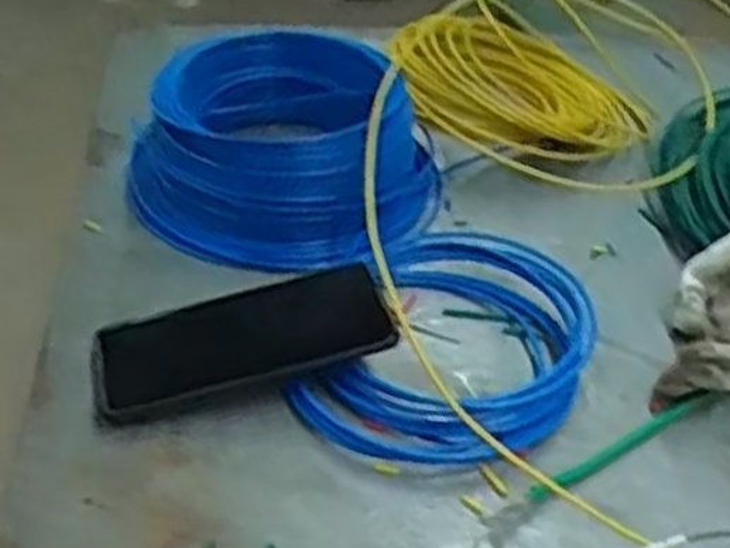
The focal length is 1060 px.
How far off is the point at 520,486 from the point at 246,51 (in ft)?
1.186

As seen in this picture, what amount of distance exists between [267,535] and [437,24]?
0.447 meters

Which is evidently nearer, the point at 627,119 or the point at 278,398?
the point at 278,398

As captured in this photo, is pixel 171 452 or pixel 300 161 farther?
pixel 300 161

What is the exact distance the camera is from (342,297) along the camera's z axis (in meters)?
0.611

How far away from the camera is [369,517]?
0.527m

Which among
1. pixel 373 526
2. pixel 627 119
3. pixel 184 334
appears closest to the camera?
pixel 373 526

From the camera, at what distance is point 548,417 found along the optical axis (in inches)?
22.76

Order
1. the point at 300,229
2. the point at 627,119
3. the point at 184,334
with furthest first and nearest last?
1. the point at 627,119
2. the point at 300,229
3. the point at 184,334

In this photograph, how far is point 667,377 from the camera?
1.977ft

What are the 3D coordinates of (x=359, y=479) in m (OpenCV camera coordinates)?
(-0.003, 0.106, 0.545)

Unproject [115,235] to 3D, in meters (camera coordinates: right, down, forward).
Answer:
(-0.161, -0.025, 0.686)

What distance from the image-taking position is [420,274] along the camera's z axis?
66.9 centimetres

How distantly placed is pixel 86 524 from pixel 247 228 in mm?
228

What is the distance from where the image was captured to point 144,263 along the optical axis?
0.676 m

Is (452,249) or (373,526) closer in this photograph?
(373,526)

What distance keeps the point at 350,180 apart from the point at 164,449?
0.215 metres

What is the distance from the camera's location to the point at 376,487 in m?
0.543

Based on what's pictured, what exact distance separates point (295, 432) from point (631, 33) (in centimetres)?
54.3

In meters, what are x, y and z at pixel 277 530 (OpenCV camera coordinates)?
(-0.042, 0.123, 0.509)

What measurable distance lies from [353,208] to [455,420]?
0.554 ft

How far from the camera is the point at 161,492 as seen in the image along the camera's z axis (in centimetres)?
51.2

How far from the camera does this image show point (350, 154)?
2.173 feet
